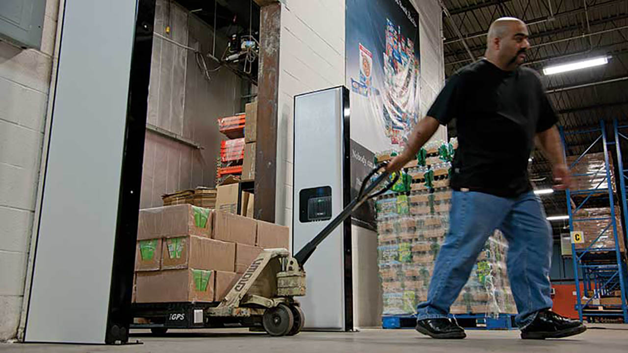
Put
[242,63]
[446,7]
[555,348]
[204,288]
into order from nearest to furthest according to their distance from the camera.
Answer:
[555,348], [204,288], [242,63], [446,7]

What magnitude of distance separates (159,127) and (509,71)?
6.82m

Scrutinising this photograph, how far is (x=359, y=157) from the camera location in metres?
7.07

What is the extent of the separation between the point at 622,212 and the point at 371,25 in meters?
12.3

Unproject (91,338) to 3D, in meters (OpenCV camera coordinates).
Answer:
(-0.97, 0.71, 2.49)

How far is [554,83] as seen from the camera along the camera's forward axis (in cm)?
1714

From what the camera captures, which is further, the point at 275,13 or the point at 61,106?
the point at 275,13

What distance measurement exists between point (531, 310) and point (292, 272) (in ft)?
5.16

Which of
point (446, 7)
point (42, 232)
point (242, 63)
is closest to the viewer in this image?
point (42, 232)

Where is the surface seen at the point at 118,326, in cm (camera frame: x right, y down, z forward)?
(-85, 65, 249)

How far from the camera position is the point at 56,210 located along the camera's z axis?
109 inches

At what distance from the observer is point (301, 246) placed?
4906 millimetres

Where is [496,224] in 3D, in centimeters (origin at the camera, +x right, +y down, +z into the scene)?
(97, 26, 304)

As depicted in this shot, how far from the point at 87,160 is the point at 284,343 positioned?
1293 millimetres

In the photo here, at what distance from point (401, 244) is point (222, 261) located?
9.16 feet

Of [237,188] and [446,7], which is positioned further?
[446,7]

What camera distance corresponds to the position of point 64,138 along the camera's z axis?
9.31 ft

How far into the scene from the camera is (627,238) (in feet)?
47.9

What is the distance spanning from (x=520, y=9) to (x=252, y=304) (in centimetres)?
1174

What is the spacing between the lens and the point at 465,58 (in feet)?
51.5

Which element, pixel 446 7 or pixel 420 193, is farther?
pixel 446 7

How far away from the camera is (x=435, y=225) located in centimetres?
613

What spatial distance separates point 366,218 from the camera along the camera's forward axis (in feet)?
23.2
